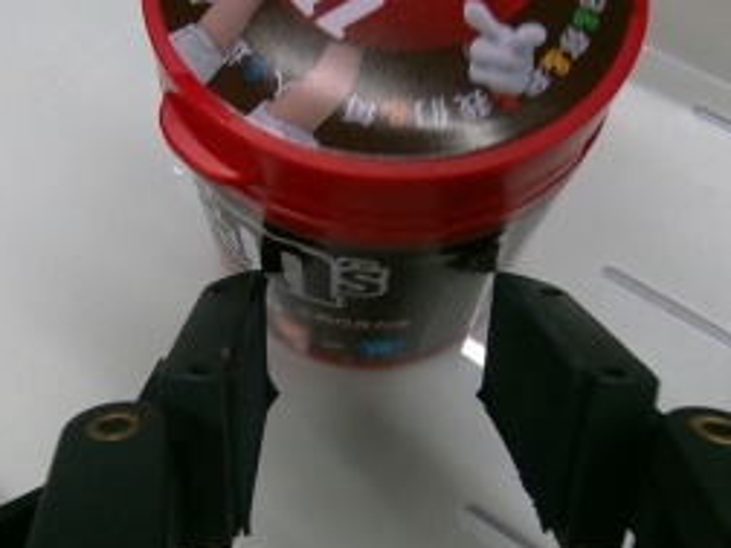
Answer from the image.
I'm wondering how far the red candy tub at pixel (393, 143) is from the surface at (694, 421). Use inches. Somewhere around 1.8 inches.
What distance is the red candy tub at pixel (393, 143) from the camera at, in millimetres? Depth: 75 millimetres.
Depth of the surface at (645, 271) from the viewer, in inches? Around 5.9 inches.
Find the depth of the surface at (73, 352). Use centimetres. I'd say 13.6 centimetres.
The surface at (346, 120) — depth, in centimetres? 7.5 centimetres or so.
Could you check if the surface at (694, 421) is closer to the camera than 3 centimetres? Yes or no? no
